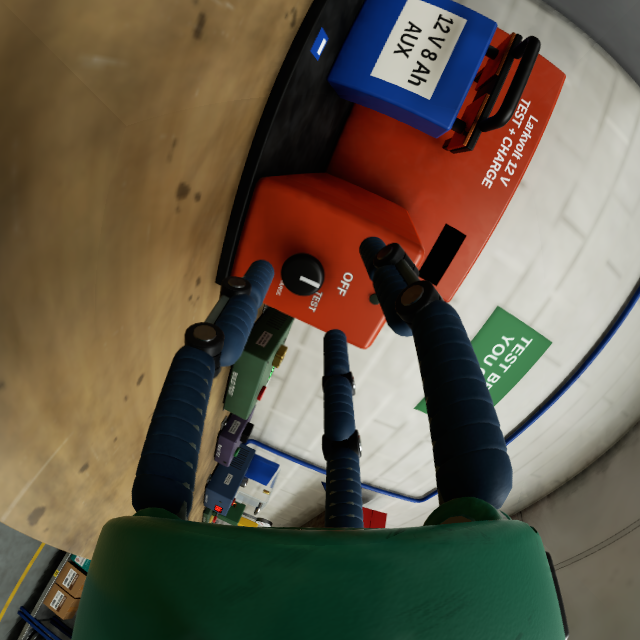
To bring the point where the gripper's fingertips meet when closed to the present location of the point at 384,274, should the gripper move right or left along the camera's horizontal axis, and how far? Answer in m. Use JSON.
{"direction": "right", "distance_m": 0.024}

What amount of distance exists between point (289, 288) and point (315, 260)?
3.1 centimetres

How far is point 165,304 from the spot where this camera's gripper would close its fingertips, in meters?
0.116

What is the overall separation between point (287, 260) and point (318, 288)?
0.102 feet

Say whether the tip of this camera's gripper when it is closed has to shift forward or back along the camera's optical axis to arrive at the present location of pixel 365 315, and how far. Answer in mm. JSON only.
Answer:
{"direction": "forward", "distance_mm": 74}

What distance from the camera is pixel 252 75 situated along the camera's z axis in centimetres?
13.4

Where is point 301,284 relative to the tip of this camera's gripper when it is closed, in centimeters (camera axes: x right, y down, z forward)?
(-1.6, -1.4, 4.8)

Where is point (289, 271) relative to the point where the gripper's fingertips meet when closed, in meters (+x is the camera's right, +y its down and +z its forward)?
(-0.024, -0.023, 0.045)

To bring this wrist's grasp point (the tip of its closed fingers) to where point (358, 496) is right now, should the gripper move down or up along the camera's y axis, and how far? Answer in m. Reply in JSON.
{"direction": "down", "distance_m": 0.087}

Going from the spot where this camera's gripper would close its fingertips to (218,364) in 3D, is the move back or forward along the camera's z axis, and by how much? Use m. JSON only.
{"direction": "back", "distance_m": 0.065}

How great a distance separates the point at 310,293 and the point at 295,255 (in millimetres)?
31

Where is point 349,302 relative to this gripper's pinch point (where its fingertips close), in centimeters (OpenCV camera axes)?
(2.3, -0.2, 7.2)

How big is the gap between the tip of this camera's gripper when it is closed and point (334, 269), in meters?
0.067

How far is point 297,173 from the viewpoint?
0.300 metres

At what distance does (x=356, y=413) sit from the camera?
0.926 metres

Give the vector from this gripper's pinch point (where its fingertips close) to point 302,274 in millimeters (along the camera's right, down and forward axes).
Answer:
(-15, -21, 43)

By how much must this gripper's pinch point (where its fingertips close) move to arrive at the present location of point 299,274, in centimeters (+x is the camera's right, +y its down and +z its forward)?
(-1.7, -2.1, 4.4)

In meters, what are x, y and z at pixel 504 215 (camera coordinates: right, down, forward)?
(0.419, -0.237, 0.528)

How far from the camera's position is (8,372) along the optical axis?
6.6cm

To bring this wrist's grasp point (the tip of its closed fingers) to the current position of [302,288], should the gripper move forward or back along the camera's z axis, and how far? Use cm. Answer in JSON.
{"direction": "forward", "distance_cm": 4.9}
